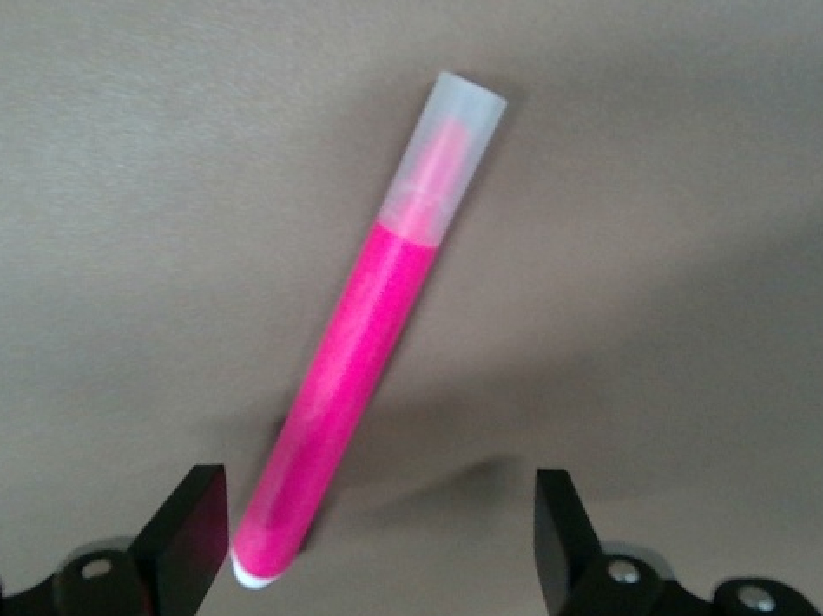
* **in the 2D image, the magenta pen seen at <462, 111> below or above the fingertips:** above
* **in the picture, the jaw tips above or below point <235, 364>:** below
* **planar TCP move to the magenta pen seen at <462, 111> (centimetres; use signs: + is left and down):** -1.8, -9.2
